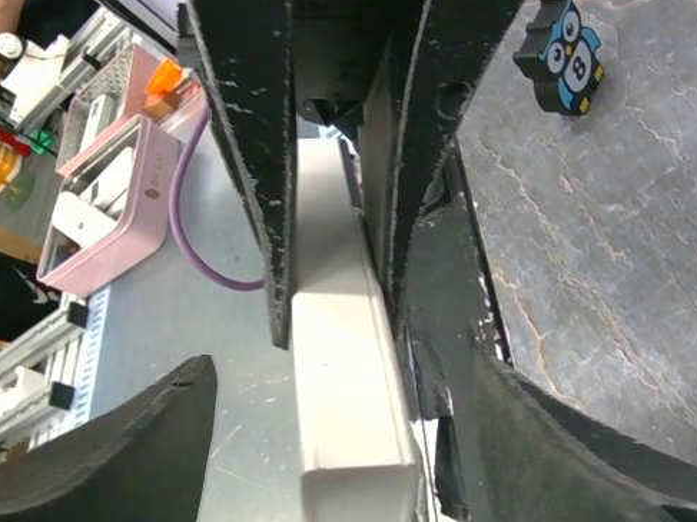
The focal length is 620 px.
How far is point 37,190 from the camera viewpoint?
368.3cm

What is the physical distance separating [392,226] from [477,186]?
0.298 m

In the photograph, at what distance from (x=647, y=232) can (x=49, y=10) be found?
1.364 metres

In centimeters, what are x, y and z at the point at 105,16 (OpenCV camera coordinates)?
(-48.3, -48.5, 124.8)

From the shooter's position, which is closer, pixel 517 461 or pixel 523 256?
pixel 517 461

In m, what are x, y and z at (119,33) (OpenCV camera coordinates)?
(-0.423, -0.419, 1.160)

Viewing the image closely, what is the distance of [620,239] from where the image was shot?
1.178 feet

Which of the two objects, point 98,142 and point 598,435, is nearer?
point 598,435

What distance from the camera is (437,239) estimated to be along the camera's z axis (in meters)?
0.448

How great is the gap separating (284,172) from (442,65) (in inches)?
1.69

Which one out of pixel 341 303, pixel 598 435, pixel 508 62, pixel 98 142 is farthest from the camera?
pixel 98 142

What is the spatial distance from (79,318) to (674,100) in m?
0.656

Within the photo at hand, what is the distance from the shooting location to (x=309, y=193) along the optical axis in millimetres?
205

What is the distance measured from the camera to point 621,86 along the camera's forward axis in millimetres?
407

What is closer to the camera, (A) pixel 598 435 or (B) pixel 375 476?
(A) pixel 598 435

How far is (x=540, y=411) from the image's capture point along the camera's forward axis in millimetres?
102

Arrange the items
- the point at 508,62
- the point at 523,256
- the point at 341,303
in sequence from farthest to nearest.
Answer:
the point at 508,62 > the point at 523,256 > the point at 341,303

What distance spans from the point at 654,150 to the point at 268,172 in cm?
30.5

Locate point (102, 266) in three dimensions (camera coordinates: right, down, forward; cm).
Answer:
(-28.8, 0.7, 72.1)

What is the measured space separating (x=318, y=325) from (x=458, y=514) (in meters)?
0.237

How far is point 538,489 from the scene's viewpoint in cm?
9.4

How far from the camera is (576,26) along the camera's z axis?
38.8 cm

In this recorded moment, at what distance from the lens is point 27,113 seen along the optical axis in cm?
128.8
